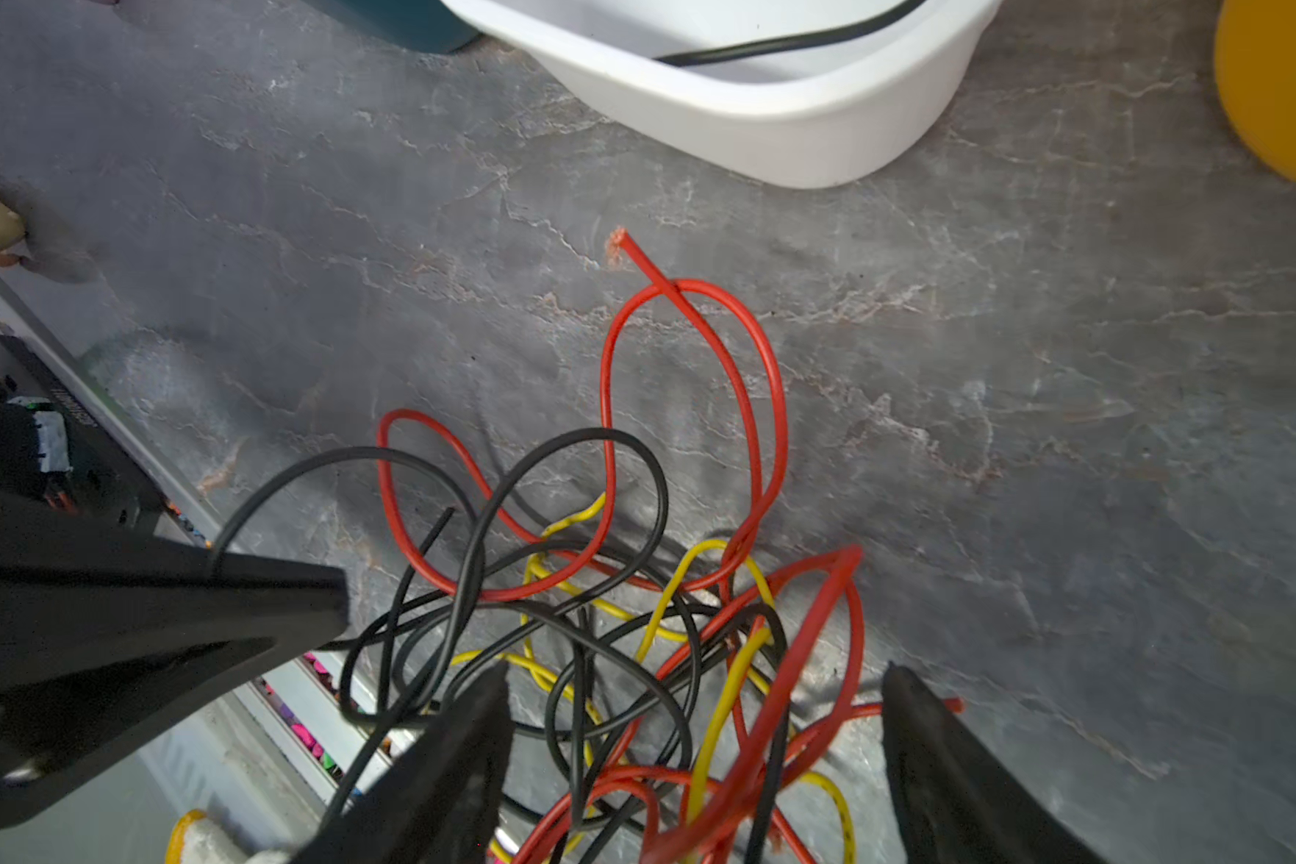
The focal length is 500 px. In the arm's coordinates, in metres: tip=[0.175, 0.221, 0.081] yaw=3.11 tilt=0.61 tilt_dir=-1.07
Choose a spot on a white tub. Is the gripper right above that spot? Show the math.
White tub: pixel (806, 118)
Where the gripper would land: (756, 597)
Gap right in the image ≈ 0.023 m
Gap up in the image ≈ 0.105 m
Image right, in the arm's axes = (cos(yaw), sin(yaw)) = (cos(3.11), sin(3.11)) = (-1.000, 0.032)
Image up, in the arm's axes = (-sin(yaw), cos(yaw)) = (-0.032, -1.000)
Move = gap right × image right + gap up × image up = 0.023 × (-1.000, 0.032) + 0.105 × (-0.032, -1.000) = (-0.026, -0.104) m
Target = tip + move = (0.175, 0.221) + (-0.026, -0.104) = (0.149, 0.117) m
Distance to move = √((-0.026)² + (-0.104)²) = 0.107 m
Lined up (within 0.02 m)? 0.107 ≥ 0.02, so no
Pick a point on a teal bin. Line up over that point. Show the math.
Teal bin: pixel (434, 29)
Where the gripper would land: (756, 597)
Gap right in the image ≈ -0.120 m
Gap up in the image ≈ 0.192 m
Image right, in the arm's axes = (cos(yaw), sin(yaw)) = (cos(3.11), sin(3.11)) = (-1.000, 0.032)
Image up, in the arm's axes = (-sin(yaw), cos(yaw)) = (-0.032, -1.000)
Move = gap right × image right + gap up × image up = -0.120 × (-1.000, 0.032) + 0.192 × (-0.032, -1.000) = (0.114, -0.196) m
Target = tip + move = (0.175, 0.221) + (0.114, -0.196) = (0.289, 0.025) m
Distance to move = √(0.114² + (-0.196)²) = 0.227 m
Already lined up (within 0.02 m)? 0.227 ≥ 0.02, so no
